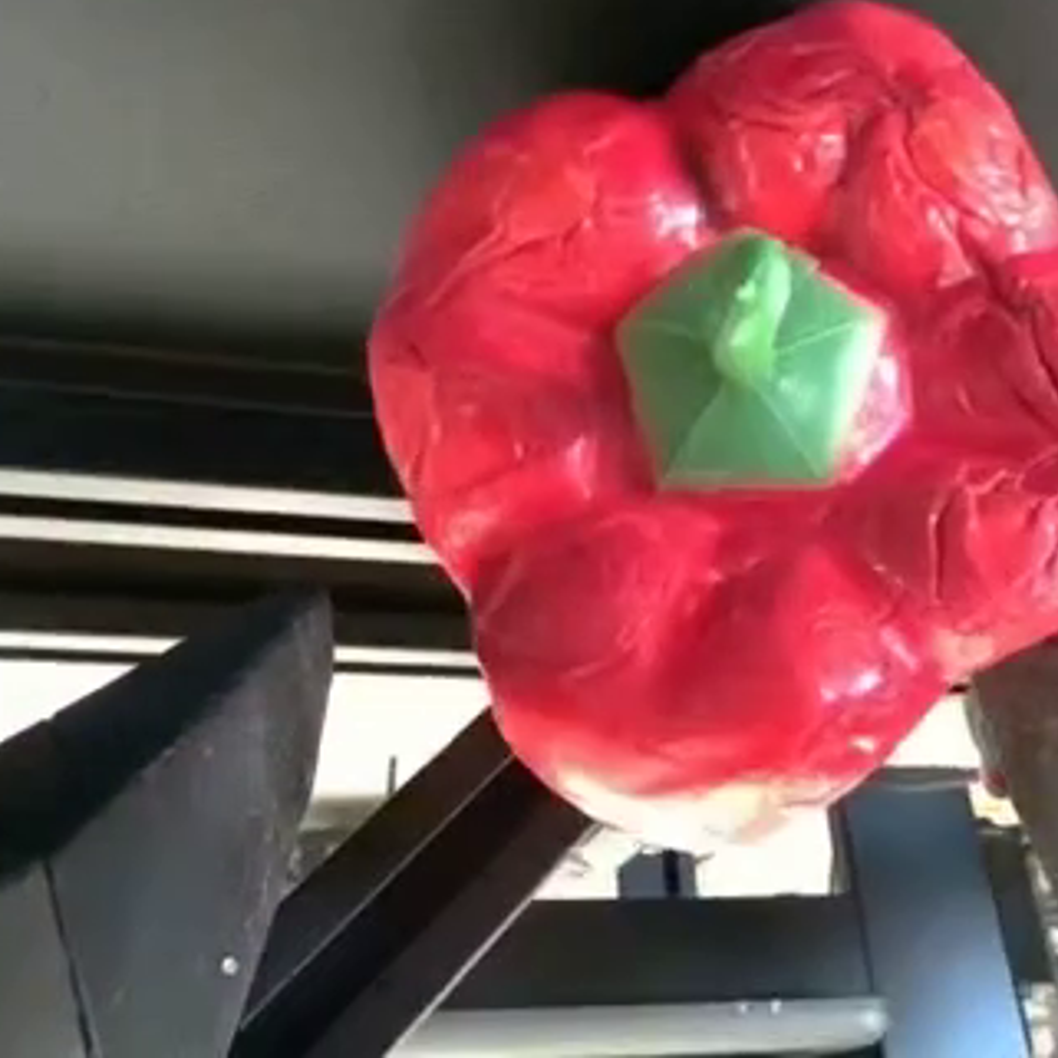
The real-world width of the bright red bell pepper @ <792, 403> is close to 5.7 cm.
